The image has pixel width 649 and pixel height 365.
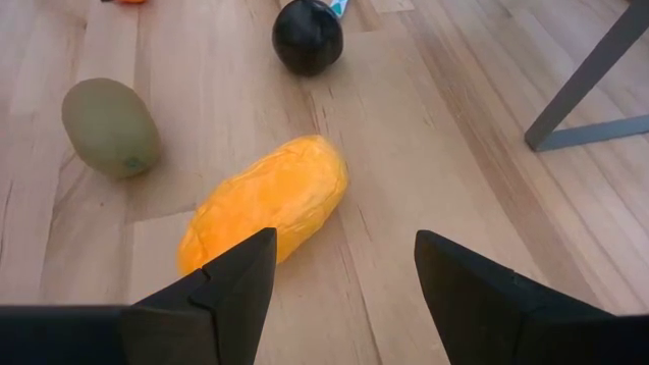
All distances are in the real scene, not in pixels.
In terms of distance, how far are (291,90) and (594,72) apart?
20.3 cm

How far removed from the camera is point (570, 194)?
0.234 m

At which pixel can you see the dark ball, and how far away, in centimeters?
(306, 35), 25.0 centimeters

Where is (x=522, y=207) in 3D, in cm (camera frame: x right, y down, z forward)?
(13.6, 1.7, 22.7)

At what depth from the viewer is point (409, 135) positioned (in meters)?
0.256

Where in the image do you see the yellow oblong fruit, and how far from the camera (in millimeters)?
[268, 198], 171 millimeters

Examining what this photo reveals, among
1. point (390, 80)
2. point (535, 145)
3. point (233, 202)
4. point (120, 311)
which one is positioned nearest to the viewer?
point (120, 311)

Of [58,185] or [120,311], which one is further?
[58,185]

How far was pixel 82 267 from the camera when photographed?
7.72 inches

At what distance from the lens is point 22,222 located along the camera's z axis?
209 mm

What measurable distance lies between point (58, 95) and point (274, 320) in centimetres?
25.2

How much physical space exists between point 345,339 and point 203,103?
20.4 centimetres

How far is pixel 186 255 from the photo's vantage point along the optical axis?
0.161 metres

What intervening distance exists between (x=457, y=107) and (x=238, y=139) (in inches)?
7.02

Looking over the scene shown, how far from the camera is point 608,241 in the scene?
0.217 meters

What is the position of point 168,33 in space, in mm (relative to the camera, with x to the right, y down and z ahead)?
(-146, -140, 306)

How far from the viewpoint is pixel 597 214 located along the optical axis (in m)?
0.227

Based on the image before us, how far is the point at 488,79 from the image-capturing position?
0.954 ft

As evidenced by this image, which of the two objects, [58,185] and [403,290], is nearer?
[403,290]
